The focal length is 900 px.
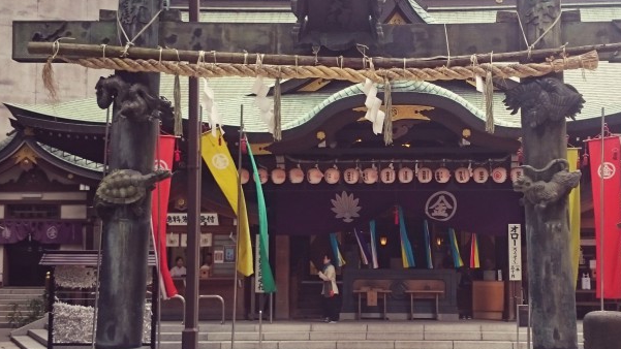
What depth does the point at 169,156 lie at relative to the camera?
13.3 m

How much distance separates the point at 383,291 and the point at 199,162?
1179 cm

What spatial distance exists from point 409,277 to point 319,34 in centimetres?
1585

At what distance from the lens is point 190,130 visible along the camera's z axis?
37.1 ft

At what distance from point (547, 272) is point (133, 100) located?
368cm

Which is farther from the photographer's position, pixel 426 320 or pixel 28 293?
pixel 28 293

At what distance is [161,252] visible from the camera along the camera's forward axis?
41.7 ft

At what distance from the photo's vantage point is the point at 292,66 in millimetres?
7398

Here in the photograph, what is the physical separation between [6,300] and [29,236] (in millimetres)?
1975

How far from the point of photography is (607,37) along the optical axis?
24.2ft

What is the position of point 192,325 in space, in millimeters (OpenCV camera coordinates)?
(-1461, 1887, 11312)

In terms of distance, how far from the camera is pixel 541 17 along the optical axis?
7365 millimetres

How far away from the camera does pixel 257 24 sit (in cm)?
780

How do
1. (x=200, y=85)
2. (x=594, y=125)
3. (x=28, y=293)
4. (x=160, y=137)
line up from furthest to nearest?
(x=28, y=293) → (x=594, y=125) → (x=160, y=137) → (x=200, y=85)

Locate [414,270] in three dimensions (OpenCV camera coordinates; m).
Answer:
(2.66, 2.44, 22.74)

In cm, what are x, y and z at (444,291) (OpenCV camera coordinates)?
(341, 298, 2259)

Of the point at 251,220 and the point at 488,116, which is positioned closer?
the point at 488,116

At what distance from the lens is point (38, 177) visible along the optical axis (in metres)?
27.2

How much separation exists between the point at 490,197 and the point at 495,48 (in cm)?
1485

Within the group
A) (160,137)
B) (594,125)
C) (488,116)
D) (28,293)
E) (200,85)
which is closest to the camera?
(488,116)

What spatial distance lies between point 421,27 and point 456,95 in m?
12.7

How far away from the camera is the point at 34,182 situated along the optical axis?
27.2 meters
